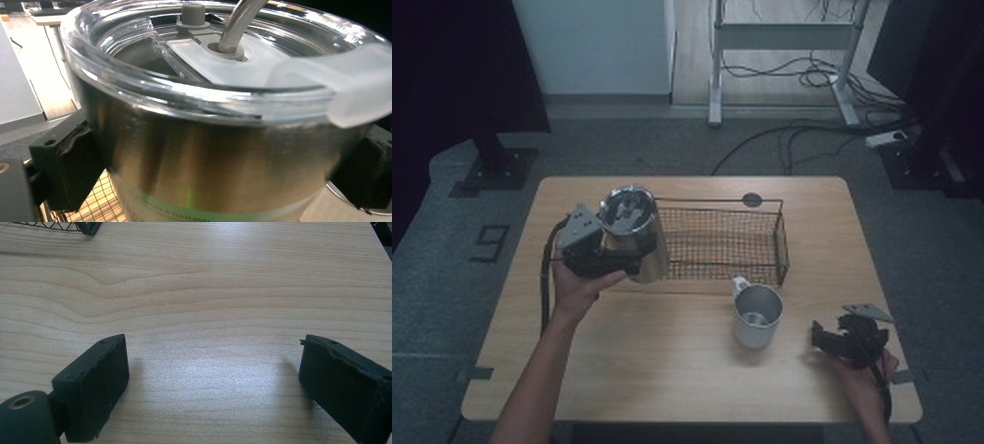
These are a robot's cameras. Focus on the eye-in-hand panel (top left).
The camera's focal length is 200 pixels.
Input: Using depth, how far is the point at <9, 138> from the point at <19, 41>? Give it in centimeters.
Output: 202.1
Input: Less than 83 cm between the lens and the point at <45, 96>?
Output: Nope.
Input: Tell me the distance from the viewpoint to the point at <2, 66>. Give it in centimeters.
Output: 128.7
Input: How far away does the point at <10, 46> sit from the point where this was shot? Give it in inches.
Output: 50.2
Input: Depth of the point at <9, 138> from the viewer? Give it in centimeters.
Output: 140.7
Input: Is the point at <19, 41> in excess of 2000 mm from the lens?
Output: Yep.
